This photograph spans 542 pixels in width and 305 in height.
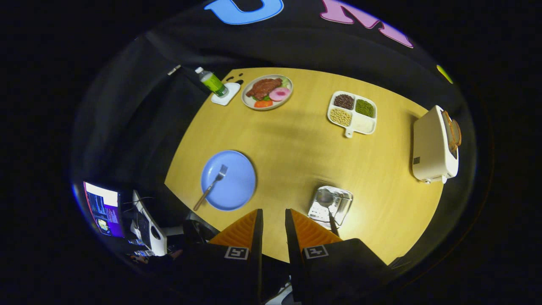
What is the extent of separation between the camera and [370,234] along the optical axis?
0.836 ft

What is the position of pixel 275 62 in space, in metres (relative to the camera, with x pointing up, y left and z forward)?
(0.542, -0.007, 0.529)

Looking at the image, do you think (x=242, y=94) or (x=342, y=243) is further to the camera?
(x=242, y=94)

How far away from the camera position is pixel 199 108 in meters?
0.91

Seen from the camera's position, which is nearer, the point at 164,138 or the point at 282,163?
the point at 282,163

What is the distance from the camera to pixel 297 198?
1.166 feet

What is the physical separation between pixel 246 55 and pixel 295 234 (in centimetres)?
81.4

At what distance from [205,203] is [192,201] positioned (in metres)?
0.08

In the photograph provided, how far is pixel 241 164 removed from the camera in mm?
421

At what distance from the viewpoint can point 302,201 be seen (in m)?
0.35

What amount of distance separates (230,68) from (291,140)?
706 mm

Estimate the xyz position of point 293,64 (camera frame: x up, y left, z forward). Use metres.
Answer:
(0.509, -0.089, 0.510)

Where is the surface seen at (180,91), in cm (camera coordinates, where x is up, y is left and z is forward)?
(54.7, 66.8, 70.7)

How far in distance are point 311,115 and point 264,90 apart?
0.21 meters

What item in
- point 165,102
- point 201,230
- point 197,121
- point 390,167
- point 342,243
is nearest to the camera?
point 342,243

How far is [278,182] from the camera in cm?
38.4

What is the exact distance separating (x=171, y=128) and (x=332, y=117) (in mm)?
1015

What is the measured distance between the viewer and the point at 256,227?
104 mm

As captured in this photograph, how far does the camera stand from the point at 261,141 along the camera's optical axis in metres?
0.44

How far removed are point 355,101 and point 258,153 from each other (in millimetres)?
384

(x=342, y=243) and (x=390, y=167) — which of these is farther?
(x=390, y=167)

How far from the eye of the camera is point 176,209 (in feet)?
3.30

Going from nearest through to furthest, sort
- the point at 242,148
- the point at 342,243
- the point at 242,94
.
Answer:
the point at 342,243, the point at 242,148, the point at 242,94
